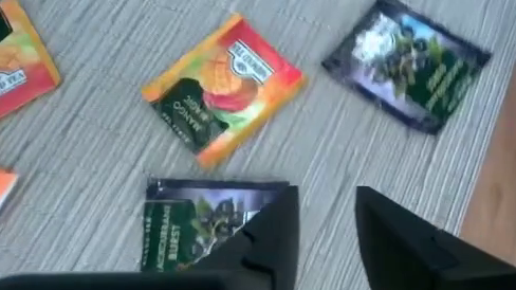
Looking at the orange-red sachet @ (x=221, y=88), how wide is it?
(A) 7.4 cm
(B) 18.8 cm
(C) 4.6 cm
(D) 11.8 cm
A
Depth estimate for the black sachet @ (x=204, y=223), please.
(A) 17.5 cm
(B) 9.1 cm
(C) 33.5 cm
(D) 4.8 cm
A
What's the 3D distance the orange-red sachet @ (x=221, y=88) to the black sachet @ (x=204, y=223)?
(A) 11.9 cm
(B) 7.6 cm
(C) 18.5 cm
B
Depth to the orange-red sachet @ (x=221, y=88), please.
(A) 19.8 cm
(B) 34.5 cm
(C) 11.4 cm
A
